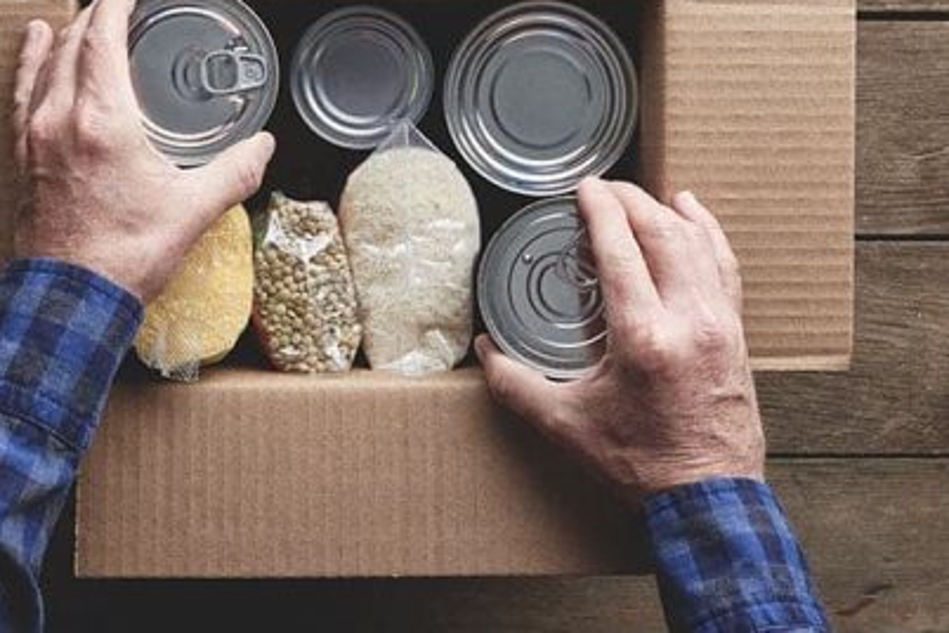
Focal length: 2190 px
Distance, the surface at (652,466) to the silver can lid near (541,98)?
Best guess: 20.4 centimetres.

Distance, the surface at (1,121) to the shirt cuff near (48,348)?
Best guess: 12.6 centimetres.

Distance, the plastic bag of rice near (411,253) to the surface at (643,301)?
Best guess: 13.2 centimetres.

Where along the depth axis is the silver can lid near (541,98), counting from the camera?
It's roughly 115.5 centimetres from the lens.

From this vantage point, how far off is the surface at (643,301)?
Close to 108.1 centimetres.

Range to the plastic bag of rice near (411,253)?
Around 114.6 centimetres.

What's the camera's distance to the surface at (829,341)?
Around 111.9 centimetres.

